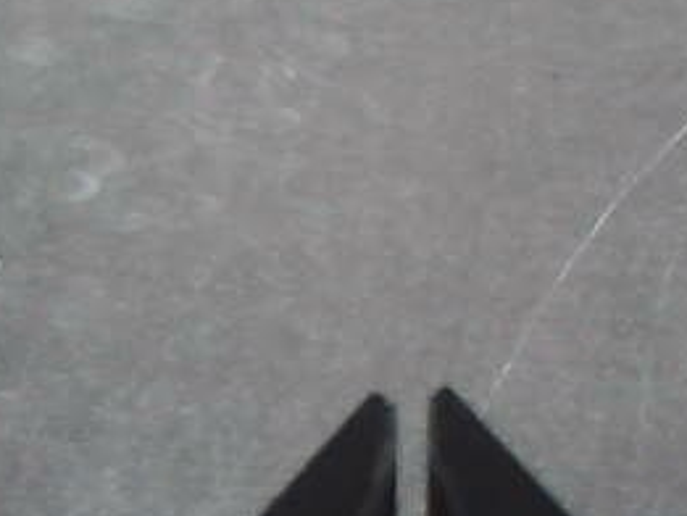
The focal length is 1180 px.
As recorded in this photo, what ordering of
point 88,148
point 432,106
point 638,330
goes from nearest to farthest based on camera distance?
point 638,330 → point 88,148 → point 432,106

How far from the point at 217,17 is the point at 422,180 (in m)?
0.120

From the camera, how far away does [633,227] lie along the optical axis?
35.5cm

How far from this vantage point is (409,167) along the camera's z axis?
1.213ft

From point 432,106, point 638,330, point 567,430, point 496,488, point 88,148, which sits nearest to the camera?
point 496,488

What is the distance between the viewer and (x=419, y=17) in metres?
0.449

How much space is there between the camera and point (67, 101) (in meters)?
0.382

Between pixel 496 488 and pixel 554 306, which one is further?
pixel 554 306

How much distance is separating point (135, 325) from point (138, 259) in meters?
0.026

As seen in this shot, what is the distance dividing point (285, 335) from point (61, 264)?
0.064 meters

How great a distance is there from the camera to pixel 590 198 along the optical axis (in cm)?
36.4

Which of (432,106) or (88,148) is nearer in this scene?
(88,148)

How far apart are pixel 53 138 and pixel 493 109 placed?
0.145 meters

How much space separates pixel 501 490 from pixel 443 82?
1.058ft

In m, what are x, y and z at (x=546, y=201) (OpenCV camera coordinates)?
(0.062, -0.017, 0.362)

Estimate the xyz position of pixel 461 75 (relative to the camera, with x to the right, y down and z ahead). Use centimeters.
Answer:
(4.2, -6.5, 41.7)

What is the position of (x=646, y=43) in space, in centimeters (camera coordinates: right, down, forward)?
(11.7, -8.3, 44.8)

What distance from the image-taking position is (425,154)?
376mm

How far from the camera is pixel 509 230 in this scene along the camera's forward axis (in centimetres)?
34.8

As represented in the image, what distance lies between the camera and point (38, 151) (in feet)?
1.180

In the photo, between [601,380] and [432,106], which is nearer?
[601,380]

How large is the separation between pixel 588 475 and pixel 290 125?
6.20 inches

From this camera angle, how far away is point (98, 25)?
0.422 metres
